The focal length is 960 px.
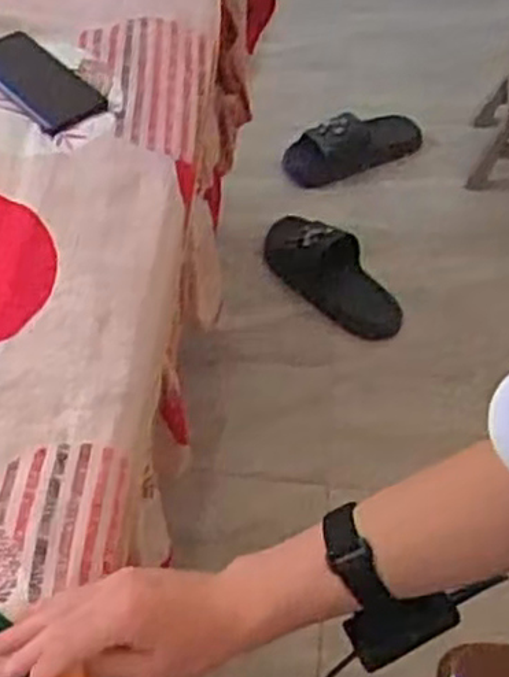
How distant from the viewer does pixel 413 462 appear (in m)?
1.38

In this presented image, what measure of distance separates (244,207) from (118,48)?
648mm

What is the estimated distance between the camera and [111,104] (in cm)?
100.4

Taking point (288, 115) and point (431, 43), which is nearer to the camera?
point (288, 115)

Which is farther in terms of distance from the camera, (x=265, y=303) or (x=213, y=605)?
(x=265, y=303)

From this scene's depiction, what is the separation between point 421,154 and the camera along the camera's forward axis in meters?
1.81

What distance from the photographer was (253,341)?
1466 millimetres

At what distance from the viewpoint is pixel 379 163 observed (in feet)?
5.88

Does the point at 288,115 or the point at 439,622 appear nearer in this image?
the point at 439,622

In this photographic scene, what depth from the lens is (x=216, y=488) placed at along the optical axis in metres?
1.32

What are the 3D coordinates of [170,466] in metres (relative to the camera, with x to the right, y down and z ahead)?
(-0.117, 0.179, 1.327)

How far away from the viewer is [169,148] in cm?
99.1

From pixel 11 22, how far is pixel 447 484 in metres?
0.76

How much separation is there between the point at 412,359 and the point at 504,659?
2.560 feet

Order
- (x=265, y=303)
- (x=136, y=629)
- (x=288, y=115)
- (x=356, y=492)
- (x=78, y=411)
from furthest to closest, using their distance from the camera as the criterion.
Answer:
(x=288, y=115) → (x=265, y=303) → (x=356, y=492) → (x=78, y=411) → (x=136, y=629)

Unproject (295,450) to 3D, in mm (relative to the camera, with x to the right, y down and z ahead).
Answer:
(58, 160, 1370)

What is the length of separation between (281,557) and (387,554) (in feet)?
0.23

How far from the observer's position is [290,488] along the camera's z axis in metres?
1.33

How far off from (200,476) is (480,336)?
50.3 centimetres

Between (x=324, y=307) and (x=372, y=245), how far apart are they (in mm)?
146

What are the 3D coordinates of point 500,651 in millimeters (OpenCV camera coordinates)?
(185, 238, 739)

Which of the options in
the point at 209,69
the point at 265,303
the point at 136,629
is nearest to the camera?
the point at 136,629

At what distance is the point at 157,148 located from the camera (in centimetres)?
98.0
